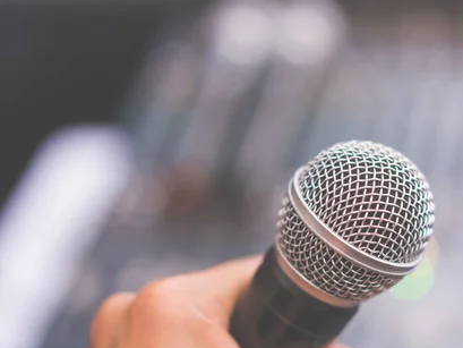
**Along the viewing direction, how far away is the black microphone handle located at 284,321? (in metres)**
0.35 metres

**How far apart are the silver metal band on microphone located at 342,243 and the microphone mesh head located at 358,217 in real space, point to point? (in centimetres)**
1 centimetre

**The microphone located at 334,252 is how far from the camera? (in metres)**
0.33 metres

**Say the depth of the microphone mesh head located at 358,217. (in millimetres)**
330 millimetres

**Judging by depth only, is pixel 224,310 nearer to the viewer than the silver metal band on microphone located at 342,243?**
No

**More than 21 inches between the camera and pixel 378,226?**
No

